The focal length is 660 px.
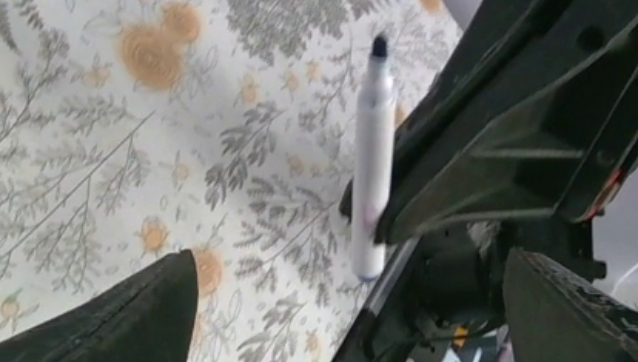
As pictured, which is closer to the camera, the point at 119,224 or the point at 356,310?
the point at 119,224

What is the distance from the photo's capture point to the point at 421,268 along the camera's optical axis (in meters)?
0.534

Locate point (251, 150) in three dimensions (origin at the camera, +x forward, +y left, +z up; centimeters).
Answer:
(47.2, 4.6, 2.2)

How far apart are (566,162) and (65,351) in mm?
171

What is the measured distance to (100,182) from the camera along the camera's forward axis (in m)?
0.387

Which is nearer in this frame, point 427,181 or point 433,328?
point 427,181

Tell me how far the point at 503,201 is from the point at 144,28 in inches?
11.96

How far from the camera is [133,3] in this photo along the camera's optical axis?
438mm

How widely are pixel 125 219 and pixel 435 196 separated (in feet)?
0.830

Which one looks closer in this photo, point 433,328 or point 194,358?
point 194,358

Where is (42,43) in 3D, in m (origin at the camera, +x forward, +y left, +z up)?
(0.388, 0.157, 0.078)

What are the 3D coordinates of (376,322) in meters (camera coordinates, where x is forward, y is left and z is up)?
(0.499, -0.044, -0.107)

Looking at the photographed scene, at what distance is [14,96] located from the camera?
36.8 centimetres

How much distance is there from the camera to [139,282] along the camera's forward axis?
4.57 inches

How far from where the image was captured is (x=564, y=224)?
44.2 centimetres

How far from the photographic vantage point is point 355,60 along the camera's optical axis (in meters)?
0.582

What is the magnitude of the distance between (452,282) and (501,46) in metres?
0.349

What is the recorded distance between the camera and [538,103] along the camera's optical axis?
19.6cm

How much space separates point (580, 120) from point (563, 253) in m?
0.259

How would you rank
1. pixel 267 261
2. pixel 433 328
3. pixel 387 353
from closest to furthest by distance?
pixel 267 261
pixel 387 353
pixel 433 328

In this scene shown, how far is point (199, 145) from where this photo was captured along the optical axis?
0.443m

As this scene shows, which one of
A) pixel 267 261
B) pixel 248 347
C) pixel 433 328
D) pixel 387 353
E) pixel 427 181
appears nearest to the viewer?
pixel 427 181

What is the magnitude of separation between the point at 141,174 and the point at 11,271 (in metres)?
0.095
